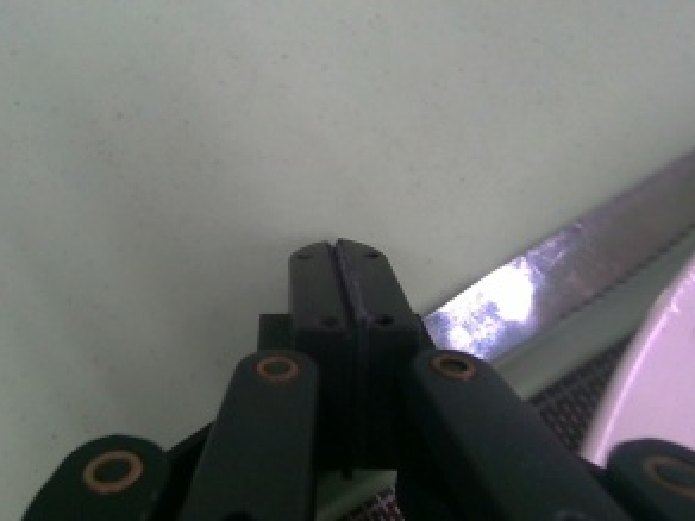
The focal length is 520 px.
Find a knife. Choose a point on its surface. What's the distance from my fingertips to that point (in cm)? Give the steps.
Where the fingertips would meet: pixel (325, 284), depth ≈ 11.2 cm
Knife: pixel (596, 253), depth ≈ 10.4 cm
Forward = object depth − fingertip depth = 10.4 − 11.2 = -0.8 cm
Right of the fingertips ≈ 5.4 cm
Down from the fingertips ≈ -0.7 cm
Distance = √(forward² + right² + down²) = √((-0.8)² + 5.4² + (-0.7)²) = 5.5 cm
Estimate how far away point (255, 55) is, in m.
0.12
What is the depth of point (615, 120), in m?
0.11
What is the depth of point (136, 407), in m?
0.12
